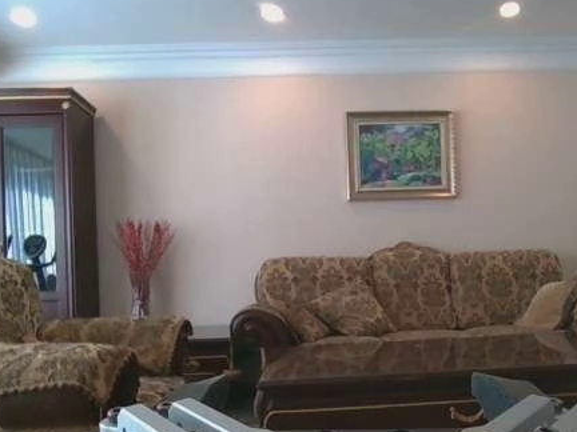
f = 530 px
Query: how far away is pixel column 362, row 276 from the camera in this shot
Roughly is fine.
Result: 342 cm
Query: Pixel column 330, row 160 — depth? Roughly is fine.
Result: 381 cm
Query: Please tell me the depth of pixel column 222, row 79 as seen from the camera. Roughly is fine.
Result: 390 cm
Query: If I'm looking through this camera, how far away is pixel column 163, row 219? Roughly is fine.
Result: 378 cm
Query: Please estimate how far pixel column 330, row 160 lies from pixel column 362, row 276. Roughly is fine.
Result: 91 cm
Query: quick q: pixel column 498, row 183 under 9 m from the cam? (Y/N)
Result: Y
